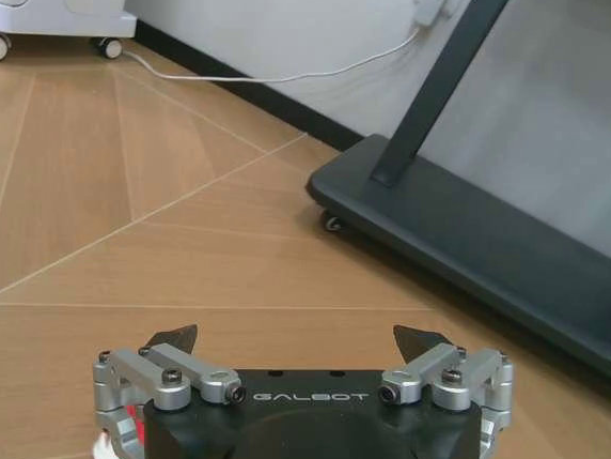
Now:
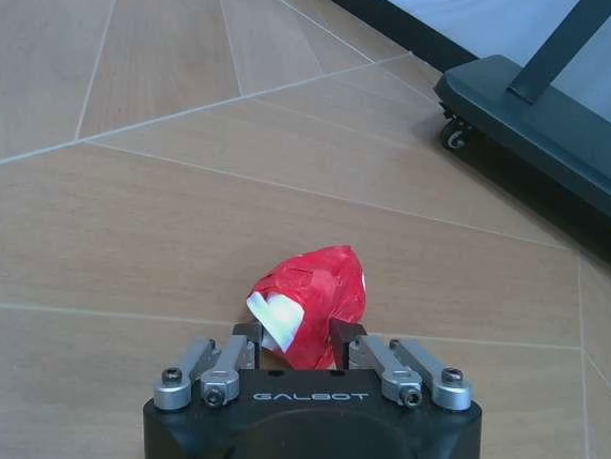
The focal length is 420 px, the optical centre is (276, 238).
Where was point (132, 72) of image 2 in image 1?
[30, 219]
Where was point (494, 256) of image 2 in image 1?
[361, 333]
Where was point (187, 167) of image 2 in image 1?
[77, 308]
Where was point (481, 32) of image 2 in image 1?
[359, 115]
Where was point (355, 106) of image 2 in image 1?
[243, 206]
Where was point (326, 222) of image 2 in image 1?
[204, 334]
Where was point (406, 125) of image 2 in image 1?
[292, 215]
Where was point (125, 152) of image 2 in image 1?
[19, 306]
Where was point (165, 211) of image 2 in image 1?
[54, 358]
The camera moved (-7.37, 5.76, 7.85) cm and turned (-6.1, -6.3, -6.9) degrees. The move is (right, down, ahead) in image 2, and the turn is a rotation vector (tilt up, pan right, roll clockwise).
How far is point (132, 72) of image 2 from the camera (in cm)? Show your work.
Same point in image 1: (30, 219)
Lens distortion: small
Without the rotation = (30, 219) rotated by (6.1, 6.3, 6.9) degrees = (92, 151)
Disparity in y = 151 - 72 = 79 px
Pixels from centre = 151 - 238 = -87 px
Depth = (focal length * move down - pixels from centre * move ahead) / disparity = (420 * 5.76 - (-87) * 7.85) / 79 = (2419.2 - (-682.95)) / 79 = 3102.15 / 79 = 39.3 cm
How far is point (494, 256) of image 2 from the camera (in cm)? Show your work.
Same point in image 1: (361, 333)
Lens distortion: small
Without the rotation = (361, 333) rotated by (6.1, 6.3, 6.9) degrees = (398, 301)
Disparity in x = 398 - 494 = -96 px
Pixels from centre = 398 - 276 = 122 px
Depth = (focal length * move right - pixels from centre * move ahead) / disparity = (420 * (-7.37) - 122 * 7.85) / (-96) = (-3095.4 - 957.7) / (-96) = -4053.1 / (-96) = 42.2 cm
